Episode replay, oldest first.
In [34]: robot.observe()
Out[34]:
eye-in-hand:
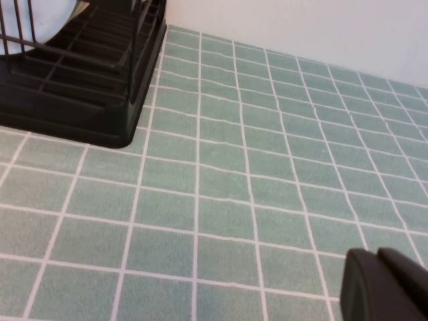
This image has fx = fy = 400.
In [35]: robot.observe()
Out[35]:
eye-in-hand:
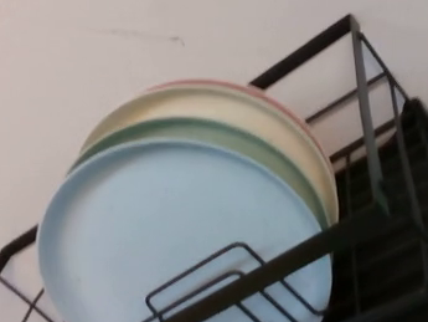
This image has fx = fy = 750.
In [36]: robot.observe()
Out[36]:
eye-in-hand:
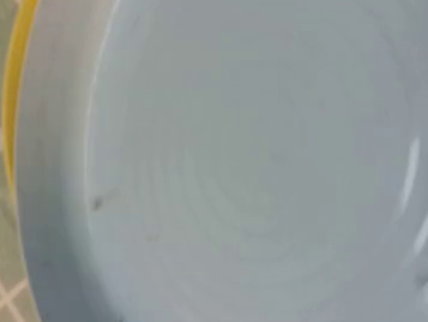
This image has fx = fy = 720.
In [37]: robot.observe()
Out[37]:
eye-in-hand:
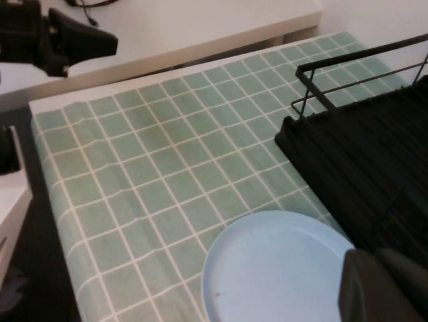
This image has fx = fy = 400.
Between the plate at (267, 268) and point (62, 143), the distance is 0.32m.
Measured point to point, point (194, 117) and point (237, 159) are 0.10m apart.
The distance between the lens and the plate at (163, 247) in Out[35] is 0.45m.
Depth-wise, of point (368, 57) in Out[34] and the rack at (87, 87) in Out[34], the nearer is the rack at (87, 87) in Out[34].
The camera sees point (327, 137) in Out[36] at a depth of 0.21m.
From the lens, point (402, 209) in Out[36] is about 0.20m away.
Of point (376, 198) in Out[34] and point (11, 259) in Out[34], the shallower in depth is point (11, 259) in Out[34].
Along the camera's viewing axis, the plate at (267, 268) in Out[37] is 0.46m out.
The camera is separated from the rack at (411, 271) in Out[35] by 0.41m.
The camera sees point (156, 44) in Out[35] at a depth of 0.53m.
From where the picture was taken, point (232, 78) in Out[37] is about 0.67m away.
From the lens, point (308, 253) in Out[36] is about 0.21m away.
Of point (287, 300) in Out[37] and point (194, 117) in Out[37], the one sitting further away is point (194, 117) in Out[37].
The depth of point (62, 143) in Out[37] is 0.56m.
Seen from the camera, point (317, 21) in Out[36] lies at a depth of 0.21m.
